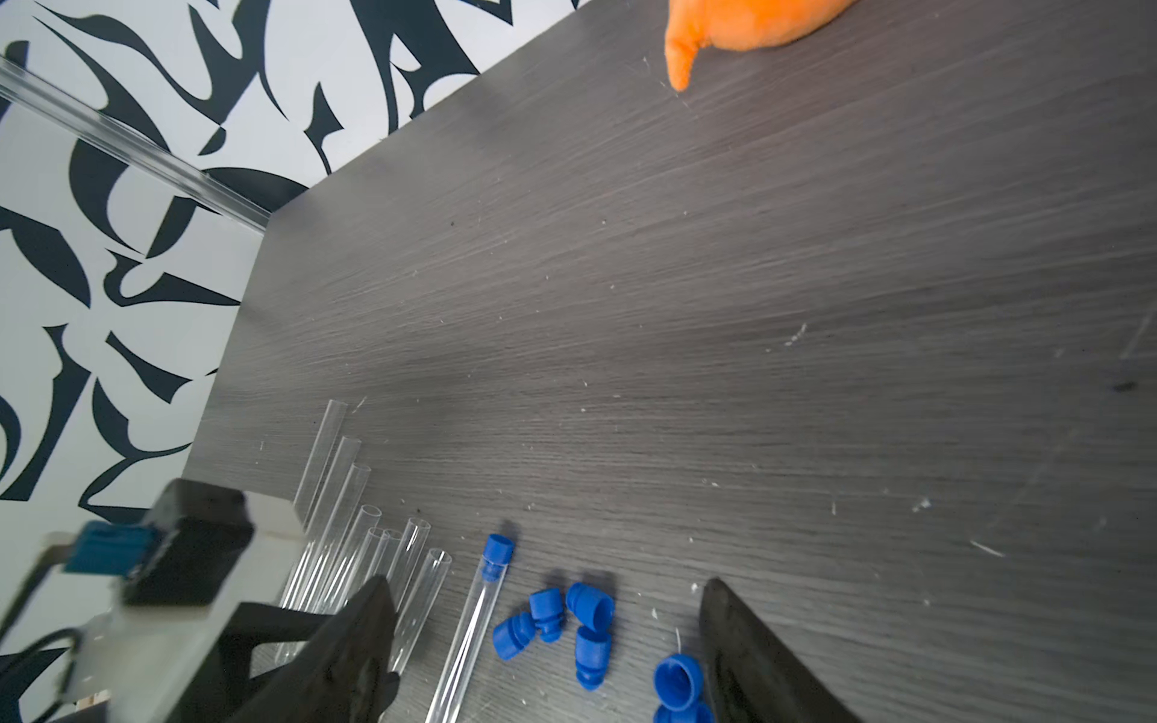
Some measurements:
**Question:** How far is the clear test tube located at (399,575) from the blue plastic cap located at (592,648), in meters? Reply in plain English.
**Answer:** About 0.163 meters, straight-line.

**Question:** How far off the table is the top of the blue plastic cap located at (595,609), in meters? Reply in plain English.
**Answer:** It reaches 0.015 meters.

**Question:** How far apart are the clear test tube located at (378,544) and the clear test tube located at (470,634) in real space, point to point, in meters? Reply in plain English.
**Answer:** Approximately 0.111 meters.

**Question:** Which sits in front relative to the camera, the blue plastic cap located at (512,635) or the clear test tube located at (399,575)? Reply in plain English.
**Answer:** The blue plastic cap is nearer.

